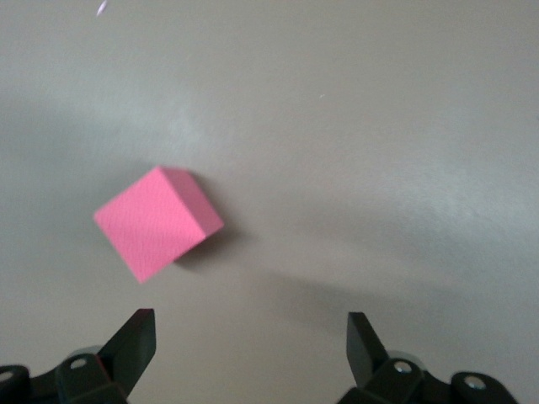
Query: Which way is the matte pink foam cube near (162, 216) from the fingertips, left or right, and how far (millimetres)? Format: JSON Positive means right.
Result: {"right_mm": -67}
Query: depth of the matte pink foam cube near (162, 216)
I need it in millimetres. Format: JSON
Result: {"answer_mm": 228}
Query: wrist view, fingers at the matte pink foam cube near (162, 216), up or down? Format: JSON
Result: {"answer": "up"}
